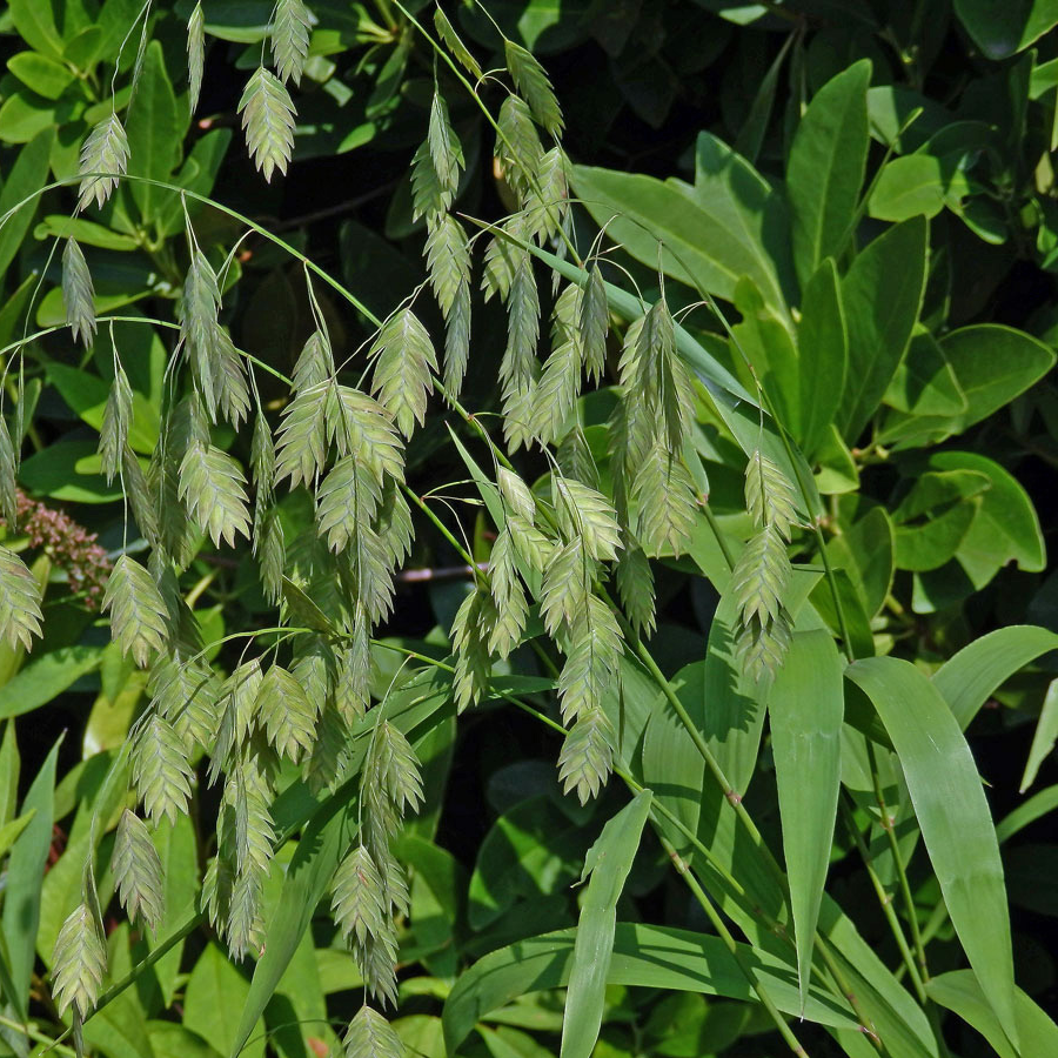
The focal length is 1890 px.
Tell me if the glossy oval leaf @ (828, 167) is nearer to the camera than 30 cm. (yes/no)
no
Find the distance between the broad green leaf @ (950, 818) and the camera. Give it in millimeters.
473
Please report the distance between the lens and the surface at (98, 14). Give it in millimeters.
701
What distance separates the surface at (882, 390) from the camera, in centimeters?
61.1
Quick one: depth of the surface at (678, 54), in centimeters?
69.4
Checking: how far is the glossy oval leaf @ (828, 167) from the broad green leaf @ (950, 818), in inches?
9.7
